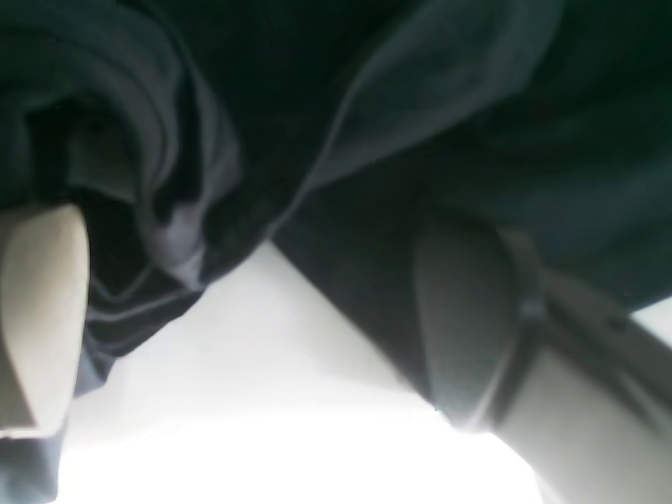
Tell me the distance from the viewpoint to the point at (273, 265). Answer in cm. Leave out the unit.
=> 21.6
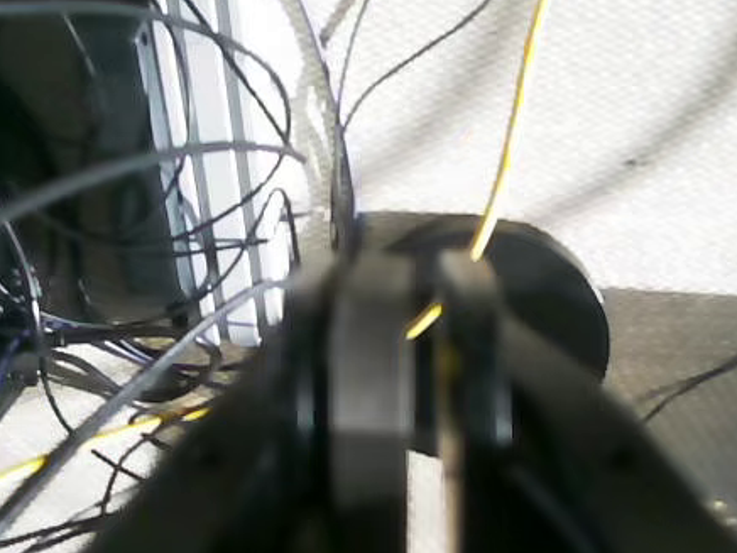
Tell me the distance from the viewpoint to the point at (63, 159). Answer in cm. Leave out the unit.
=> 69.0
